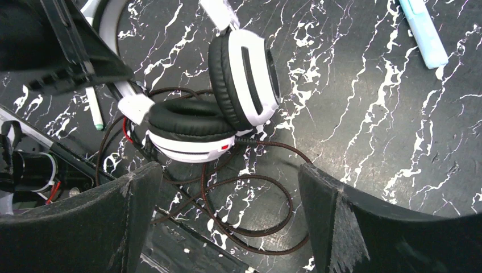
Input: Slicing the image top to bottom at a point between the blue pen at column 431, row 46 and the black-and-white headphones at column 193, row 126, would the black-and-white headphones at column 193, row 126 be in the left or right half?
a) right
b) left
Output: b)
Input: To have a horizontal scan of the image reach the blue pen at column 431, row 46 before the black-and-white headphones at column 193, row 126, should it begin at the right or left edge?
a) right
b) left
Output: a)
